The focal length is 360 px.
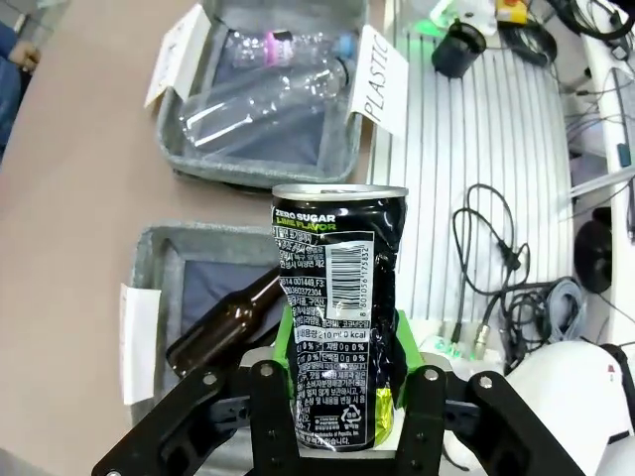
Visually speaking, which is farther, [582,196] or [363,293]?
[582,196]

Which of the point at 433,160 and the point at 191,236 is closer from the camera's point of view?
the point at 191,236

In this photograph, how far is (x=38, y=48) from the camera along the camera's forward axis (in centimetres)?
44.8

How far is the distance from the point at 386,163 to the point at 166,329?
455mm

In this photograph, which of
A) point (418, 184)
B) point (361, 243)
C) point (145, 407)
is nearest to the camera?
point (361, 243)

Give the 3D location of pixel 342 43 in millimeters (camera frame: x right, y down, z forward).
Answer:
(34, -282, 451)

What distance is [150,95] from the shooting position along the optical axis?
0.415 metres

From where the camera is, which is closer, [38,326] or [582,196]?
[38,326]

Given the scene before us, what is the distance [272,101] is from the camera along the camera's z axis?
463 millimetres

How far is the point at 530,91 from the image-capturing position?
0.681 metres

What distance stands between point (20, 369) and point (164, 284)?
12.27 inches

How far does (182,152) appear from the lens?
15.96 inches

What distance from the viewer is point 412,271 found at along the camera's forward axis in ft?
1.972

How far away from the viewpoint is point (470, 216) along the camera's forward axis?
24.67 inches

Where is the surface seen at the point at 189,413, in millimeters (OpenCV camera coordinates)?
(-37, 48, 90)

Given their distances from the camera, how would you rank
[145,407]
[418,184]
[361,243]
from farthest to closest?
[418,184] > [145,407] > [361,243]

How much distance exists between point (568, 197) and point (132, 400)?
34.13 inches

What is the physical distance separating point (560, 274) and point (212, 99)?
726 mm

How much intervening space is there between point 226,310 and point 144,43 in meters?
0.439

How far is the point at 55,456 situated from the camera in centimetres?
38.7

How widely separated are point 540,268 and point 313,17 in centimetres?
61.9

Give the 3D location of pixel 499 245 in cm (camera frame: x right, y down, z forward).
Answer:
(34.3, 0.3, 62.3)

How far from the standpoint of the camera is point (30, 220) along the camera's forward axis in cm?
42.2
